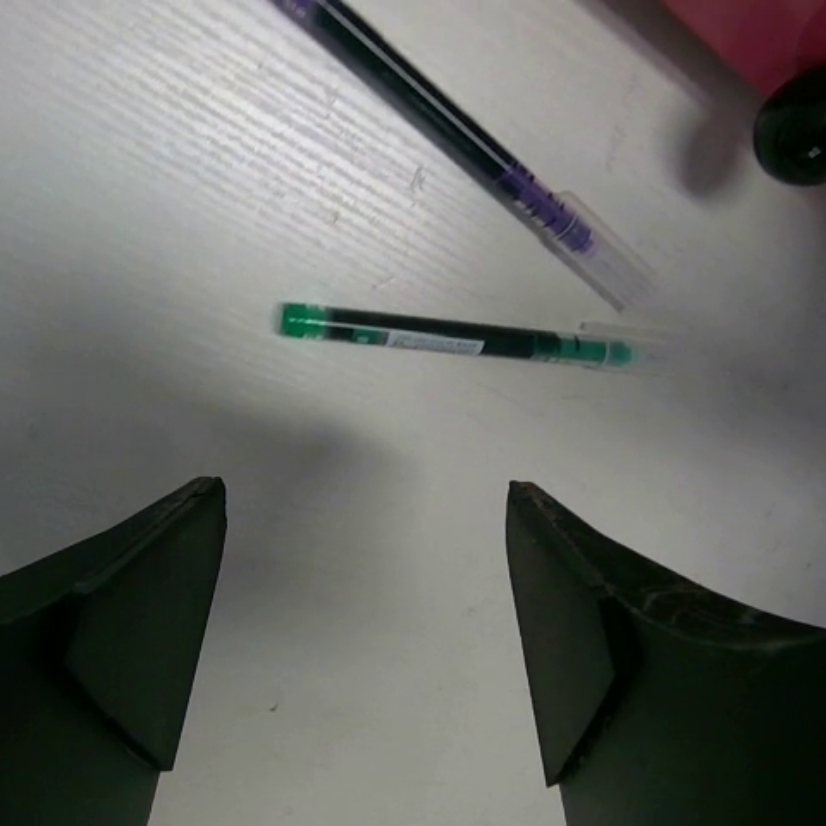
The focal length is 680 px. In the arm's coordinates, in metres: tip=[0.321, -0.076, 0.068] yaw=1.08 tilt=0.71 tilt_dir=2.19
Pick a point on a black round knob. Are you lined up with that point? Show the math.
Black round knob: pixel (818, 124)
Going straight down, the gripper lands at: (302, 429)
Offset right in the picture: about 0.130 m
Offset up in the picture: about 0.084 m
Picture right, in the arm's axes = (cos(yaw), sin(yaw)) = (cos(1.08), sin(1.08)) = (0.471, 0.882)
Picture up, in the arm's axes = (-sin(yaw), cos(yaw)) = (-0.882, 0.471)
Move = offset right * picture right + offset up * picture up = 0.130 * (0.471, 0.882) + 0.084 * (-0.882, 0.471) = (-0.013, 0.154) m
New position = tip + move = (0.321, -0.076) + (-0.013, 0.154) = (0.308, 0.078) m
Length of the move = sqrt((-0.013)^2 + 0.154^2) = 0.155 m
Lined up (within 0.02 m)? 0.155 >= 0.02, so no
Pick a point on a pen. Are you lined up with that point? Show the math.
Pen: pixel (615, 348)
Going straight down, the gripper lands at: (302, 429)
Offset right in the picture: about 0.101 m
Offset up in the picture: about 0.020 m
Picture right, in the arm's axes = (cos(yaw), sin(yaw)) = (cos(1.08), sin(1.08)) = (0.471, 0.882)
Picture up, in the arm's axes = (-sin(yaw), cos(yaw)) = (-0.882, 0.471)
Move = offset right * picture right + offset up * picture up = 0.101 * (0.471, 0.882) + 0.020 * (-0.882, 0.471) = (0.030, 0.099) m
New position = tip + move = (0.321, -0.076) + (0.030, 0.099) = (0.351, 0.023) m
Length of the move = sqrt(0.030^2 + 0.099^2) = 0.103 m
Lined up (within 0.02 m)? 0.103 >= 0.02, so no
